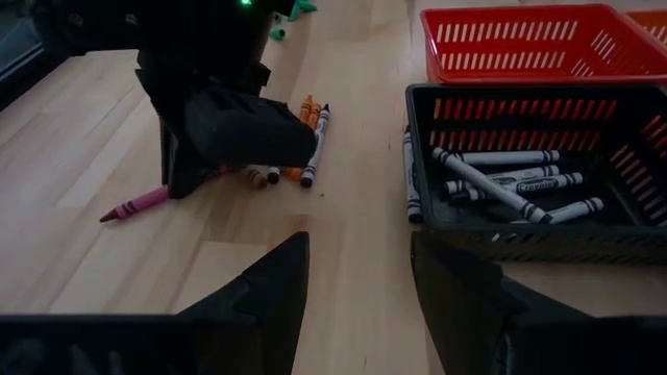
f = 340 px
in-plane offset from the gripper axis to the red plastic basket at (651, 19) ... Right by 24.1 cm / up by 9.2 cm.
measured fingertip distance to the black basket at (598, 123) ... 21.0 cm.
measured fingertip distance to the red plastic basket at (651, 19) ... 32.7 cm.
